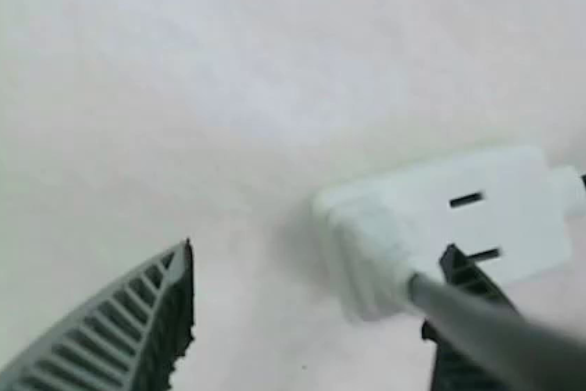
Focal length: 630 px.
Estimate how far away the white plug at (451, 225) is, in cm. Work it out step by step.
True span ≈ 6.1 cm
Endpoints: (326, 260), (583, 190)
Apparent span = √((583 − 326)² + (260 − 190)²) = 266 px
Distance from the camera = focal length × true span ÷ apparent span = 630 × 6.1 ÷ 266 = 14.4 cm
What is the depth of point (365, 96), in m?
0.150
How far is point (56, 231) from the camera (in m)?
0.160
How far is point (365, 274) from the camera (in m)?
0.135
